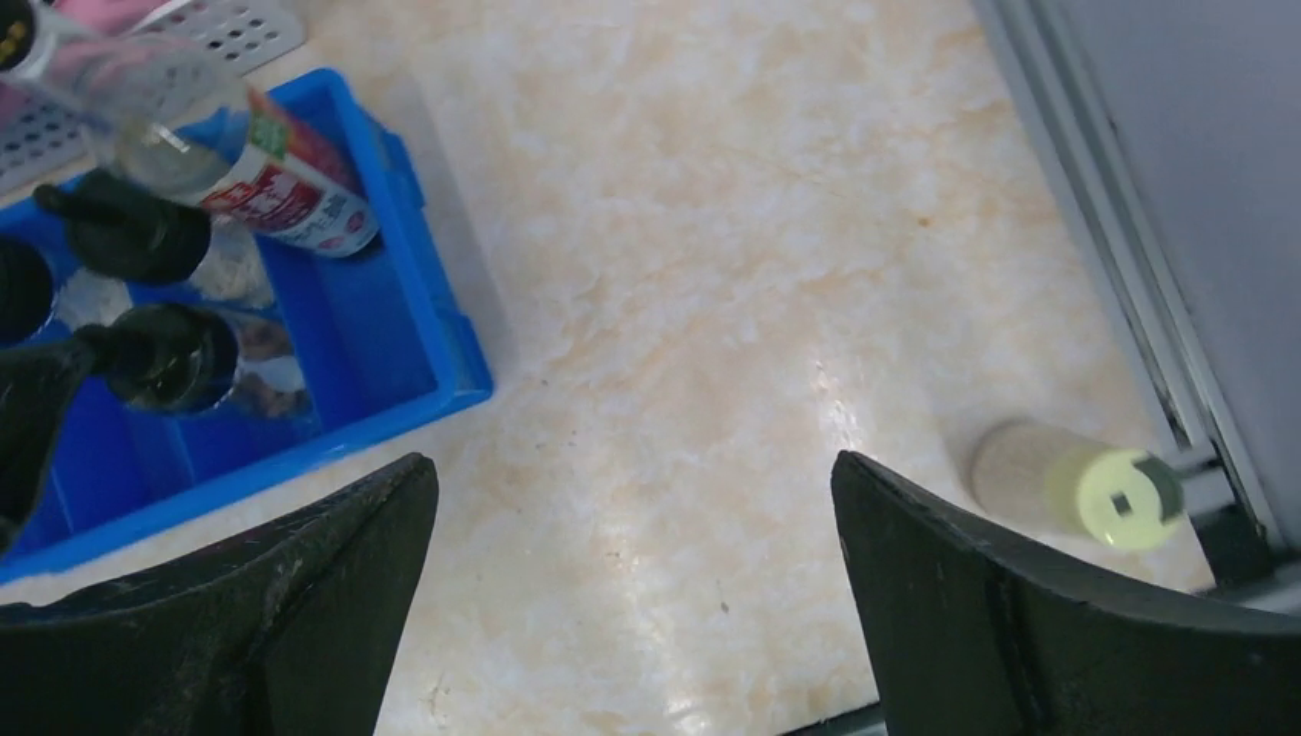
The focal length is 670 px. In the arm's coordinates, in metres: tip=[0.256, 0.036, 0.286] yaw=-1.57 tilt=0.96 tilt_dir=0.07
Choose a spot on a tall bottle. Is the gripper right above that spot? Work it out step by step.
Tall bottle: pixel (187, 134)
Going straight down, the gripper lands at: (682, 442)
Gap right in the picture ≈ -0.192 m
Gap up in the picture ≈ 0.125 m
Picture right, in the arm's axes = (cos(yaw), sin(yaw)) = (cos(-1.57), sin(-1.57)) = (0.001, -1.000)
Picture up, in the arm's axes = (-sin(yaw), cos(yaw)) = (1.000, 0.001)
Move = gap right × picture right + gap up × picture up = -0.192 × (0.001, -1.000) + 0.125 × (1.000, 0.001) = (0.125, 0.192) m
Target = tip + move = (0.256, 0.036) + (0.125, 0.192) = (0.381, 0.228) m
Length of the move = √(0.125² + 0.192²) = 0.229 m
Lined up (within 0.02 m)? 0.229 ≥ 0.02, so no
